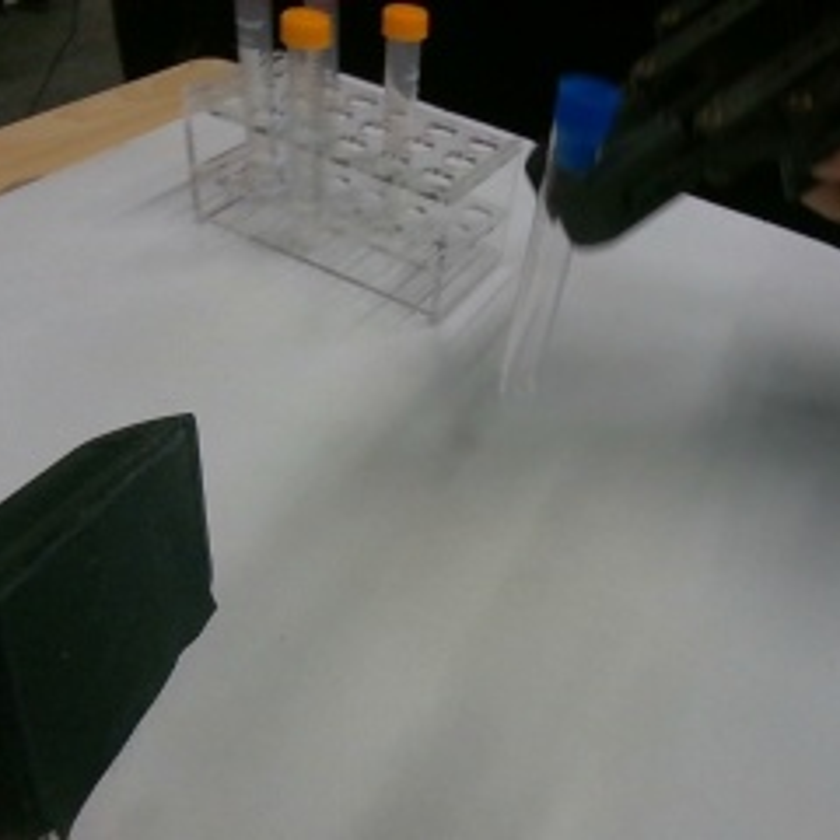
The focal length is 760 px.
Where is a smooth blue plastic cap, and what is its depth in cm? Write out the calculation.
Position in the image: (589, 96)
Opposite edges: (578, 168), (591, 78)
Size in the image = sqrt((591 - 578)^2 + (168 - 78)^2) = 91 px
Physical size: about 2.3 cm
Distance = focal length * physical size / size in the image = 760 * 2.3 / 91 = 19.2 cm
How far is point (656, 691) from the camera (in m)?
0.26
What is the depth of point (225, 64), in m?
0.63
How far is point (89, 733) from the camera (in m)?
0.07
